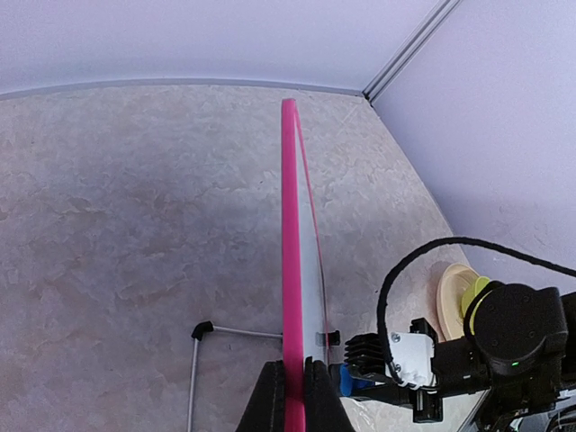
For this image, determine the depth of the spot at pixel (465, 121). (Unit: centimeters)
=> 63.8
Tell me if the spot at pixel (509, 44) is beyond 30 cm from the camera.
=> yes
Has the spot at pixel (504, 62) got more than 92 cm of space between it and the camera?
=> no
